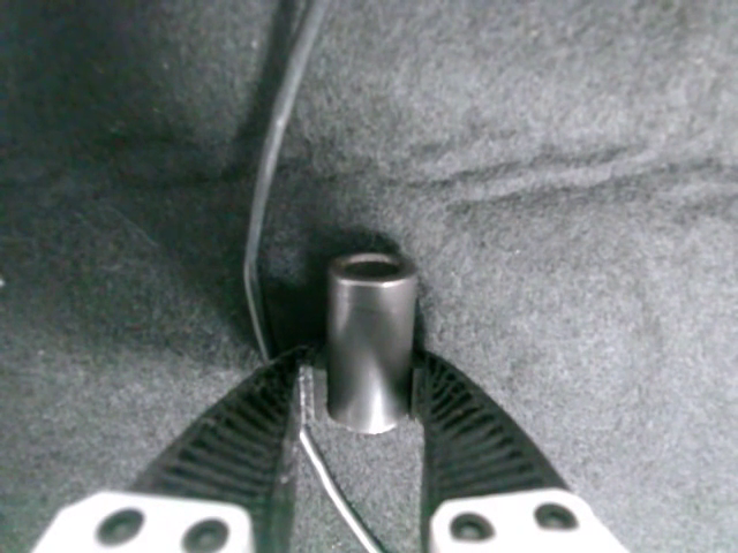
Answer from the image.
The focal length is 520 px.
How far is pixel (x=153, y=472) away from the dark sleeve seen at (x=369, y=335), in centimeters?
Estimated: 5.3 cm.

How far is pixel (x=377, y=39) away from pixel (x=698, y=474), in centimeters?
Estimated: 16.5 cm.

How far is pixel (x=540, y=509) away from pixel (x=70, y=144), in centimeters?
Estimated: 13.7 cm.

